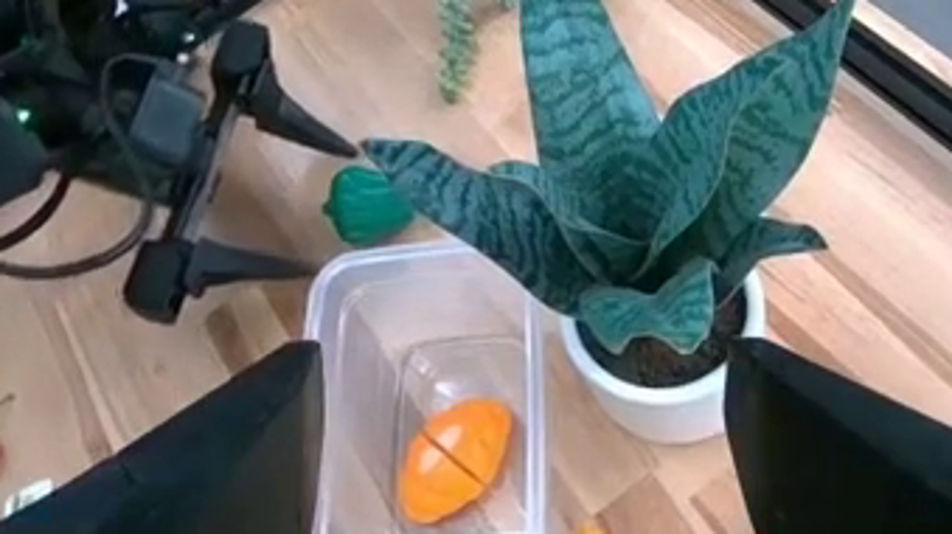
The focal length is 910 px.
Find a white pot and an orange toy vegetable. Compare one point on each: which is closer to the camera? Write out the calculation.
White pot: pixel (666, 414), depth ≈ 42.6 cm
Orange toy vegetable: pixel (461, 442), depth ≈ 47.3 cm
Compare the depths: 42.6 < 47.3
Answer: white pot
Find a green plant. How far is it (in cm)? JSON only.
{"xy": [686, 175], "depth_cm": 33.3}
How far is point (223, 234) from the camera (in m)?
0.62
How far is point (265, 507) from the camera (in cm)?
8.2
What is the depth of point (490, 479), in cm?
47.4
